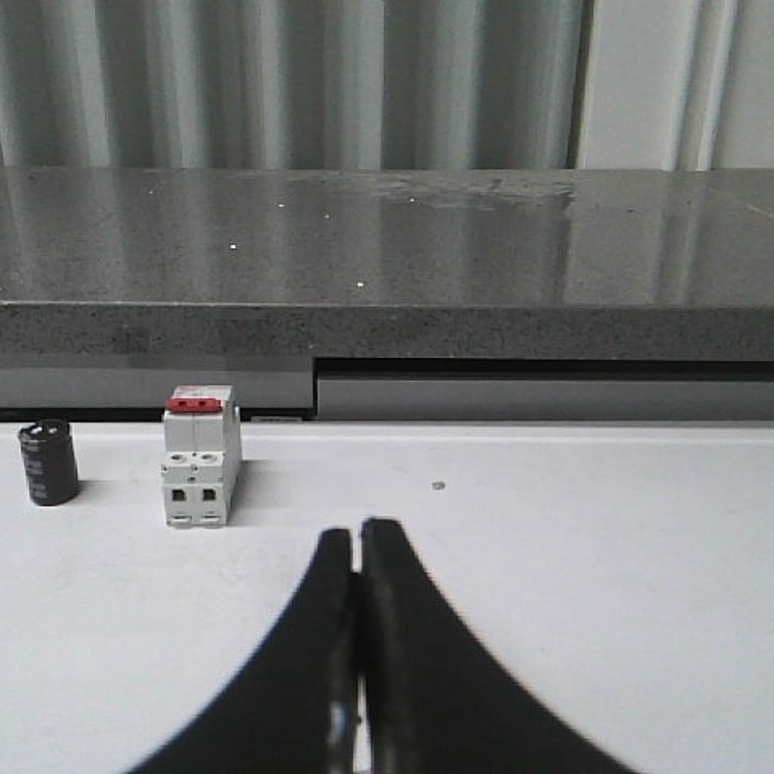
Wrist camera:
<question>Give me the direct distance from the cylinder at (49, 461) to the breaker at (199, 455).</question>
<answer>roughly 0.095 meters</answer>
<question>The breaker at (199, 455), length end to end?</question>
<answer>roughly 0.083 meters</answer>
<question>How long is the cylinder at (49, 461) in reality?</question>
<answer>roughly 0.053 meters</answer>
